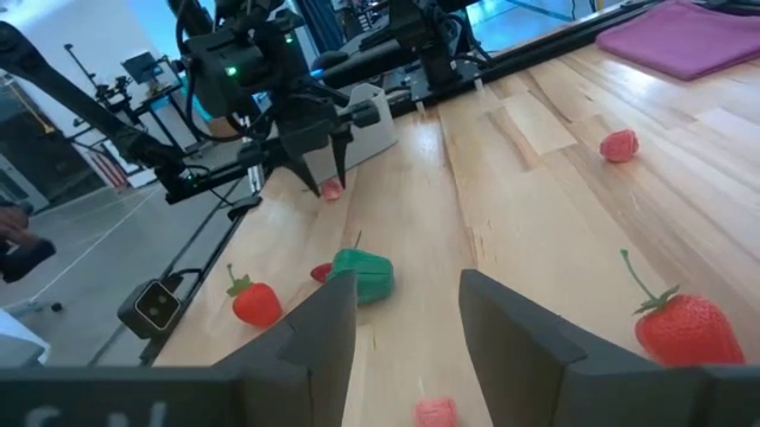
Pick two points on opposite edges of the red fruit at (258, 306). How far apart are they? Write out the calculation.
Actual size ≈ 3.7 cm
Opposite edges: (240, 319), (275, 295)
Size in pixels = √((275 − 240)² + (319 − 295)²) = 42 px
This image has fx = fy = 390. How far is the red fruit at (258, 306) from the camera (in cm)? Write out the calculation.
Depth = focal length × actual size / size in pixels = 390 × 3.7 / 42 = 34.4 cm
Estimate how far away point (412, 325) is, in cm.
29.3
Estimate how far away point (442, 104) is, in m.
0.668
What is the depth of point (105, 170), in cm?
479.9
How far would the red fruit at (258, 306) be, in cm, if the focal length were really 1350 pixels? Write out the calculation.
Depth = focal length × actual size / size in pixels = 1350 × 3.7 / 42 = 118.9 cm
